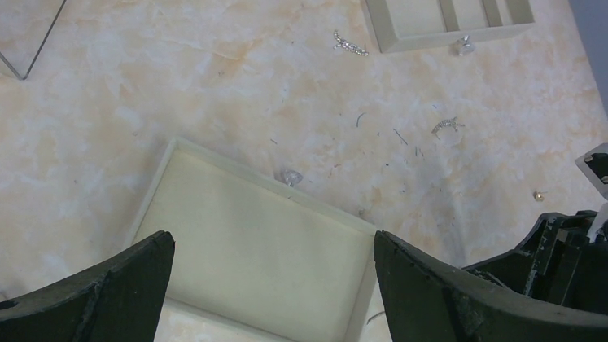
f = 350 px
**How far in front of the end effector tip, along its axis, is the beige compartmented tray at pixel [274, 276]?
a) 45 mm b) 74 mm**
b) 74 mm

